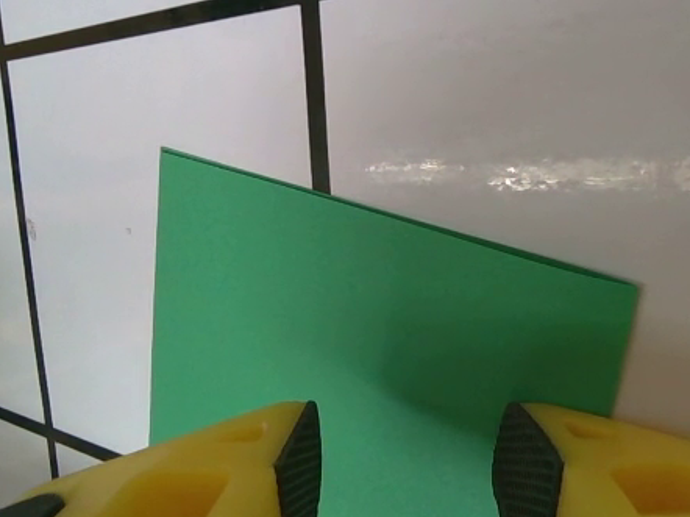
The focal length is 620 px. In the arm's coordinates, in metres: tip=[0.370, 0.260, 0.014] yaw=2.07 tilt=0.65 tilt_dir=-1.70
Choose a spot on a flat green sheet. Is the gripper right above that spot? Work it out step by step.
Flat green sheet: pixel (373, 306)
Spot straight below the gripper: (438, 415)
Error right in the picture ≈ -0.011 m
Error up in the picture ≈ 0.017 m
Picture right, in the arm's axes = (cos(yaw), sin(yaw)) = (cos(2.07), sin(2.07)) = (-0.479, 0.878)
Picture up, in the arm's axes = (-sin(yaw), cos(yaw)) = (-0.878, -0.479)
Move = error right * picture right + error up * picture up = -0.011 * (-0.479, 0.878) + 0.017 * (-0.878, -0.479) = (-0.010, -0.018) m
New position = tip + move = (0.370, 0.260) + (-0.010, -0.018) = (0.360, 0.242) m
Length of the move = sqrt((-0.010)^2 + (-0.018)^2) = 0.021 m
Lined up (within 0.02 m)? 0.021 >= 0.02, so no
